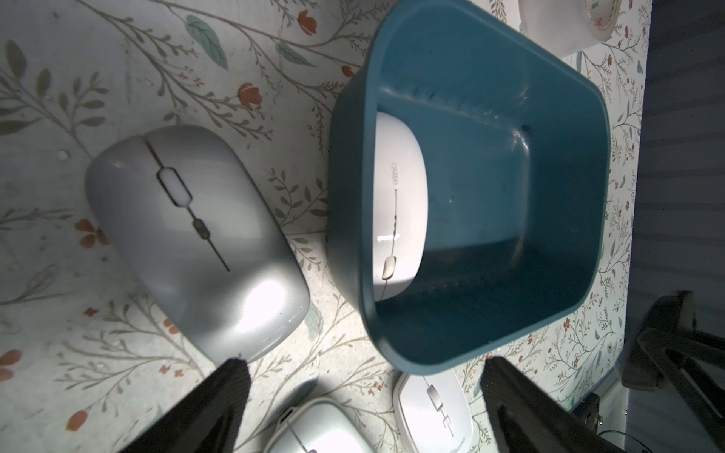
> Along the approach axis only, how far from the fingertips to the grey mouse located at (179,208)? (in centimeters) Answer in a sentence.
The forward offset of the grey mouse located at (179,208) from the gripper's fingertips along the gripper's pointing direction is 3 cm.
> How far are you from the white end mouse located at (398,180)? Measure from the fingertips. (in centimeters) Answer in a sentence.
The white end mouse located at (398,180) lies roughly 9 cm from the fingertips.
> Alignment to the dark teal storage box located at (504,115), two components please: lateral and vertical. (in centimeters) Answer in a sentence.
Aligning the claw with the dark teal storage box in the gripper's frame takes 13 cm to the right and 7 cm up.
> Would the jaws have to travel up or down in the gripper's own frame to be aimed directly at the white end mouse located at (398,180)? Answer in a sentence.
In the gripper's frame, the vertical direction toward the white end mouse located at (398,180) is up.
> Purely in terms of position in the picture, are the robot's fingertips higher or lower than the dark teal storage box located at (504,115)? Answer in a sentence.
The robot's fingertips are lower in the picture.
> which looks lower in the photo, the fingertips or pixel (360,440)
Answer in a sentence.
In the photo, pixel (360,440) appears lower than the fingertips.
